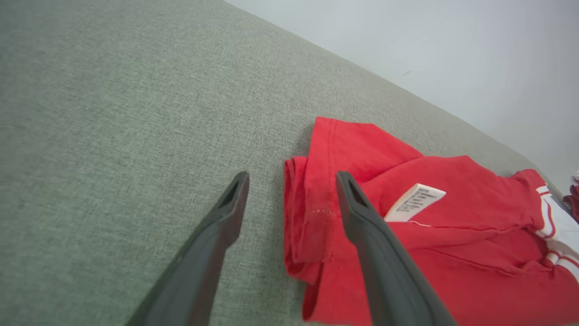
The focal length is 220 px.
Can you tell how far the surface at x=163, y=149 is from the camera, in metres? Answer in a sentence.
From the viewpoint of this photo, the surface at x=163, y=149 is 0.128 metres away.

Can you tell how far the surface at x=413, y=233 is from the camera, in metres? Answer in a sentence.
From the viewpoint of this photo, the surface at x=413, y=233 is 0.147 metres away.

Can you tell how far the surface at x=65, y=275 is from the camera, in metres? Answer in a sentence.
From the viewpoint of this photo, the surface at x=65, y=275 is 0.088 metres away.

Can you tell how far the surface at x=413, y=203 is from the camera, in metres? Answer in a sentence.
From the viewpoint of this photo, the surface at x=413, y=203 is 0.130 metres away.

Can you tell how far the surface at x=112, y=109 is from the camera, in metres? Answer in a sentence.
From the viewpoint of this photo, the surface at x=112, y=109 is 0.129 metres away.

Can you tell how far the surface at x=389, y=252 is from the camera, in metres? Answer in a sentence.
From the viewpoint of this photo, the surface at x=389, y=252 is 0.068 metres away.

